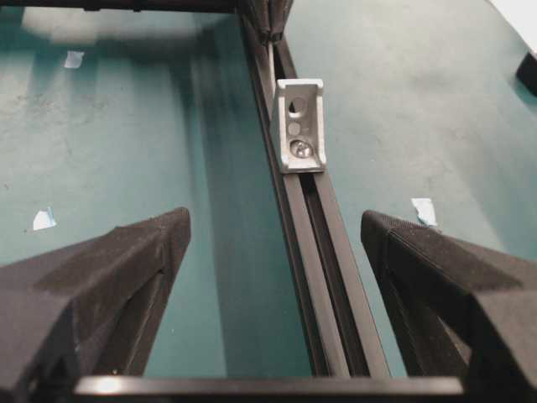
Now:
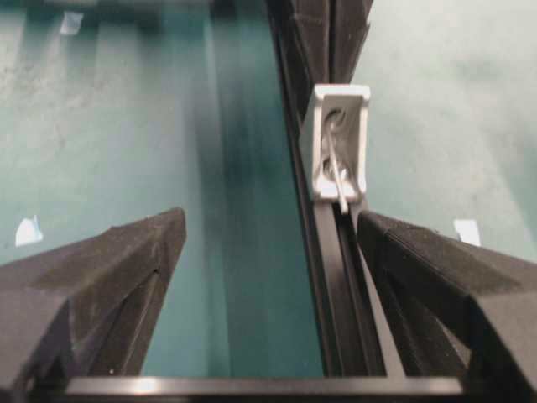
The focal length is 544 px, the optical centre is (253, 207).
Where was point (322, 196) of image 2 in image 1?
[290, 167]
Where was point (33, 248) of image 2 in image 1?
[48, 233]
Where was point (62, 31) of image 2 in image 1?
[66, 65]
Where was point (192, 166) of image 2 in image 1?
[182, 165]
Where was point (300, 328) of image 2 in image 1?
[281, 287]
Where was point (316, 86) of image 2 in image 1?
[279, 79]
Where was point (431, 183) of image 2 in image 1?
[391, 171]
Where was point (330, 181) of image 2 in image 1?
[296, 158]
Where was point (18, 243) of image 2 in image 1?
[35, 229]
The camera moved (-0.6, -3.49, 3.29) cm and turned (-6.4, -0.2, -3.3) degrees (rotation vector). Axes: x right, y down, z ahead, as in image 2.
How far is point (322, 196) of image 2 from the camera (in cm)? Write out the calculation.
Same point in image 1: (290, 167)
Lens distortion: small
Corrected for the turn = (290, 167) rotated by (6.4, 0.2, 3.3) degrees = (296, 107)
Disparity in y = 107 - 196 = -89 px
Pixels from centre = 107 - 207 = -100 px
Depth = (focal length × move down - pixels from centre × move ahead) / disparity = (544 × (-3.49) - (-100) × 3.29) / (-89) = (-1898.56 - (-329)) / (-89) = -1569.56 / (-89) = 17.6 cm
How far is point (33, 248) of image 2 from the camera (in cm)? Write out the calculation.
Same point in image 1: (48, 233)
Lens distortion: small
Corrected for the turn = (48, 233) rotated by (6.4, 0.2, 3.3) degrees = (50, 160)
Disparity in y = 160 - 248 = -88 px
Pixels from centre = 160 - 207 = -47 px
Depth = (focal length × move down - pixels from centre × move ahead) / disparity = (544 × (-3.49) - (-47) × 3.29) / (-88) = (-1898.56 - (-154.63)) / (-88) = -1743.93 / (-88) = 19.8 cm
